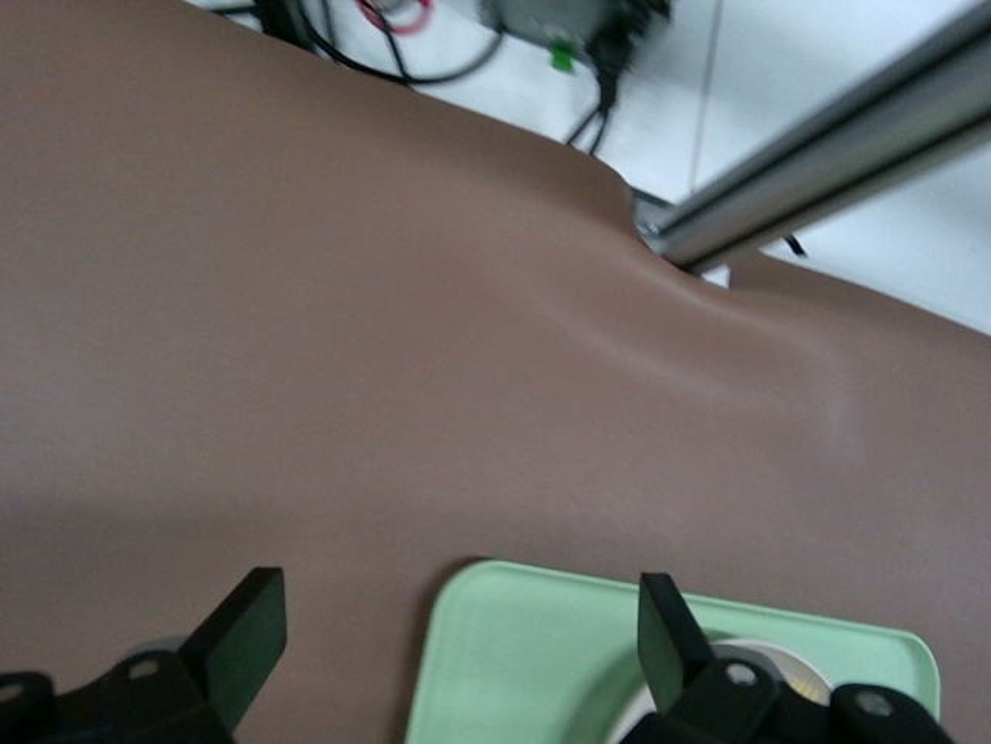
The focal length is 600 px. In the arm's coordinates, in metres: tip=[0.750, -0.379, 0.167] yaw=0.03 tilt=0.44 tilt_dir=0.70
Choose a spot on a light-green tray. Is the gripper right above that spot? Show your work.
Light-green tray: at (531, 647)
Where the gripper would land: (372, 551)
Error right in the image ≈ 0.089 m
Error up in the image ≈ -0.057 m
Image right, in the arm's axes = (cos(yaw), sin(yaw)) = (cos(0.03), sin(0.03)) = (1.000, 0.030)
Image up, in the arm's axes = (-sin(yaw), cos(yaw)) = (-0.030, 1.000)
Move = error right · image right + error up · image up = 0.089 · (1.000, 0.030) + (-0.057) · (-0.030, 1.000) = (0.091, -0.054) m
Goal = tip + move = (0.750, -0.379) + (0.091, -0.054) = (0.841, -0.433) m
Length of the move = √(0.091² + (-0.054)²) = 0.106 m
Lined up (within 0.02 m)? 0.106 ≥ 0.02, so no
